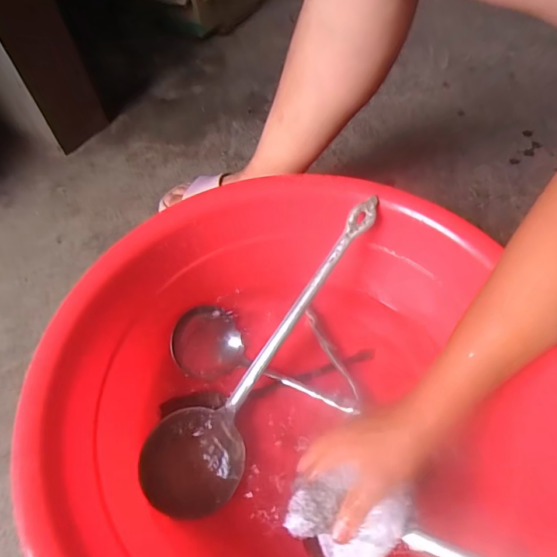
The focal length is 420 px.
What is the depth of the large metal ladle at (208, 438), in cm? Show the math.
Edge pixels: (365, 200), (199, 518)
Actual size ≈ 38.6 cm
Apparent size = √((365 − 199)² + (518 − 200)²) = 359 px
Distance = focal length × actual size ÷ apparent size = 420 × 38.6 ÷ 359 = 45.2 cm
